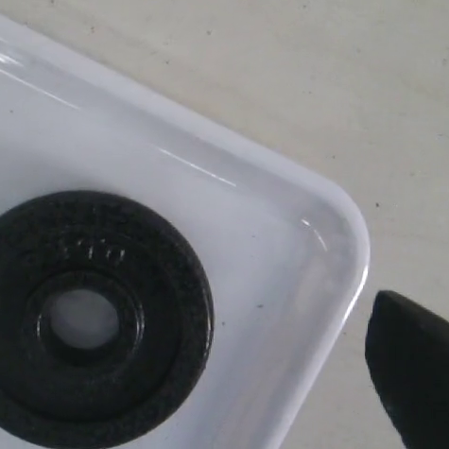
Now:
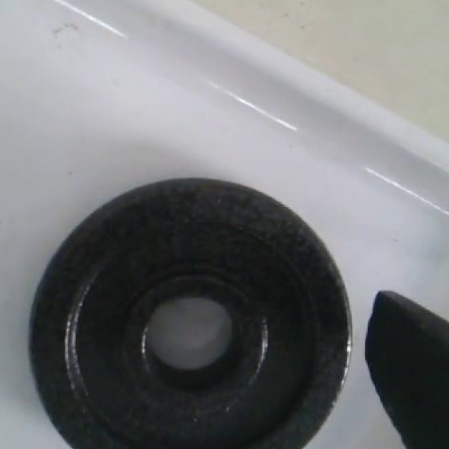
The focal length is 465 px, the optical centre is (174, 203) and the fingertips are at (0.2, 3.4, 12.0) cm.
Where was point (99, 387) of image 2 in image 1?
[3, 364]
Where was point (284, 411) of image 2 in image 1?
[156, 379]
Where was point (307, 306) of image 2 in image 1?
[173, 293]
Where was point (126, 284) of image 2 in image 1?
[23, 279]
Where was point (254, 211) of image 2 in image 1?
[123, 216]
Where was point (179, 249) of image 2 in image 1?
[65, 250]
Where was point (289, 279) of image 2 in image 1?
[157, 271]
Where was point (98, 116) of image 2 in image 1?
[0, 141]
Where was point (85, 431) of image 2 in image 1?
out of view
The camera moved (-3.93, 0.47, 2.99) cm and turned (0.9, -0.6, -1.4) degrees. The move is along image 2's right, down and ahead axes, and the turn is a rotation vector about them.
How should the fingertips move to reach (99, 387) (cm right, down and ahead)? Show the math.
Same point in image 1: (3, 364)
Lens distortion: small
Corrected for the turn = (3, 364) rotated by (-0.9, 0.6, 1.4) degrees = (4, 367)
Disparity in x = 4 - 99 = -95 px
Pixels from centre = 4 - 174 = -170 px
Depth = (focal length × move right - pixels from centre × move ahead) / disparity = (465 × (-3.93) - (-170) × 2.99) / (-95) = (-1827.45 - (-508.3)) / (-95) = -1319.15 / (-95) = 13.9 cm
Right of the camera = (x - centre x) × depth / focal length = (99 - 174) × 13.9 / 465 = -2.2 cm
Down from the camera = (y - centre y) × depth / focal length = (387 - 203) × 13.9 / 465 = 5.5 cm
Offset = (right, down, depth) - fingertips = (-2.2, 5.5, 13.9) - (0.2, 3.4, 12.0) = (-2.4, 2.1, 1.9) cm
Between the fingers? no
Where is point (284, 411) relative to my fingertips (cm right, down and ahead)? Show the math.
Same point in image 1: (156, 379)
Lens distortion: small
Corrected for the turn = (156, 379) rotated by (-0.9, 0.6, 1.4) degrees = (156, 387)
Disparity in x = 156 - 284 = -128 px
Pixels from centre = 156 - 174 = -18 px
Depth = (focal length × move right - pixels from centre × move ahead) / disparity = (465 × (-3.93) - (-18) × 2.99) / (-128) = (-1827.45 - (-53.82)) / (-128) = -1773.63 / (-128) = 13.9 cm
Right of the camera = (x - centre x) × depth / focal length = (284 - 174) × 13.9 / 465 = 3.3 cm
Down from the camera = (y - centre y) × depth / focal length = (411 - 203) × 13.9 / 465 = 6.2 cm
Offset = (right, down, depth) - fingertips = (3.3, 6.2, 13.9) - (0.2, 3.4, 12.0) = (3.1, 2.8, 1.9) cm
Between the fingers? no
